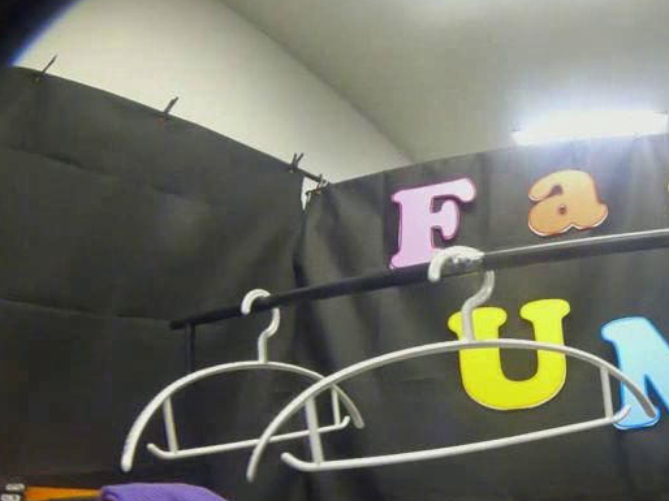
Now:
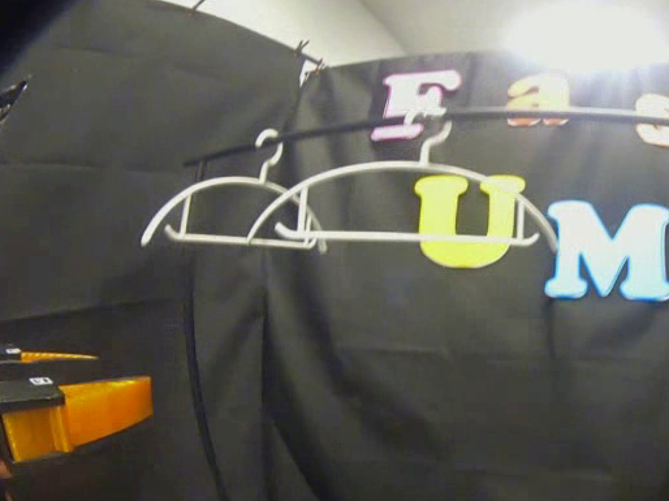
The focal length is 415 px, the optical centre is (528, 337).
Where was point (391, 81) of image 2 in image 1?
[400, 197]
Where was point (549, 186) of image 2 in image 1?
[598, 305]
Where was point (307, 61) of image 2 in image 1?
[306, 178]
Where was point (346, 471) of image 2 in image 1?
out of view
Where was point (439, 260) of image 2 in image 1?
[489, 404]
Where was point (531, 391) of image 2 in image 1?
out of view
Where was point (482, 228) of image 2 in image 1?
[531, 369]
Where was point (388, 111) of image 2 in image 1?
[403, 233]
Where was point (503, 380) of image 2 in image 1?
out of view
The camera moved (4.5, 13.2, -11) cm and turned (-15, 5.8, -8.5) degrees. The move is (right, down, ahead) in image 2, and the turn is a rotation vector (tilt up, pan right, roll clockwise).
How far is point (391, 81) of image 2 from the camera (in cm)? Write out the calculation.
Match in image 1: (400, 197)
Lens distortion: too large to triangulate
Estimated depth ≈ 110.4 cm
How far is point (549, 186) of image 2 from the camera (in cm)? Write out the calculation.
Match in image 1: (598, 305)
Lens distortion: too large to triangulate
Estimated depth ≈ 112.9 cm
